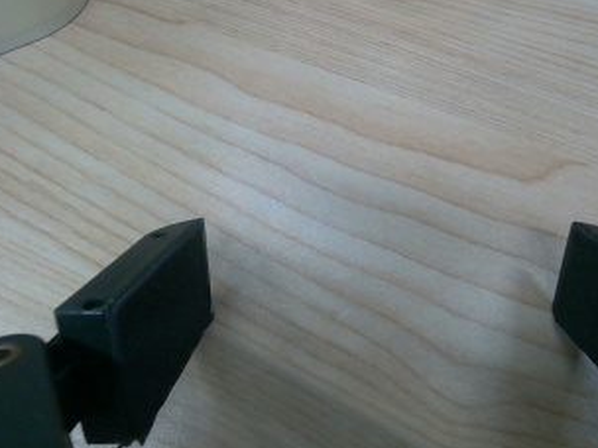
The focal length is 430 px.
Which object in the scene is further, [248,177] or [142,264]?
[248,177]

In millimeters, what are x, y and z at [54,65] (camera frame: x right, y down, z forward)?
(-80, -53, 149)

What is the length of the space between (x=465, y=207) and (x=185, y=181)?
0.077 meters

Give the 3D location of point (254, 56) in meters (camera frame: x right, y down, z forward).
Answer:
(-0.014, -0.056, 0.144)

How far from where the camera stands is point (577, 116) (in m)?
0.121

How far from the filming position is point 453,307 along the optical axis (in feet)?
0.326

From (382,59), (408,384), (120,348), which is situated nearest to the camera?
(120,348)

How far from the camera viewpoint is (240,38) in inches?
5.84

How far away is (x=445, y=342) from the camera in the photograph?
9.6cm

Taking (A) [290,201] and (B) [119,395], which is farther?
(A) [290,201]

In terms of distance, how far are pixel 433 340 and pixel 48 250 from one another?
10.0cm

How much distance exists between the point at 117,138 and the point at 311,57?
6.6 centimetres

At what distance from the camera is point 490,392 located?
9.0cm

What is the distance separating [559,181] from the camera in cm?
11.2

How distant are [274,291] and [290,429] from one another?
3.1cm

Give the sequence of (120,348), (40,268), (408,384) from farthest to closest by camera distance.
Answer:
(40,268)
(408,384)
(120,348)

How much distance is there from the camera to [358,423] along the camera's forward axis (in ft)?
0.296

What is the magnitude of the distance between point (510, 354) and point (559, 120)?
0.073 meters

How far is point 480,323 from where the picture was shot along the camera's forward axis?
0.097 meters

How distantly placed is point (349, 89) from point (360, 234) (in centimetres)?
5.1

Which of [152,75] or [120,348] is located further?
[152,75]

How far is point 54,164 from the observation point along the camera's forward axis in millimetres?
130

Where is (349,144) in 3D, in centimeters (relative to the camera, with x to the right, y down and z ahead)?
(1.5, -2.3, 12.4)
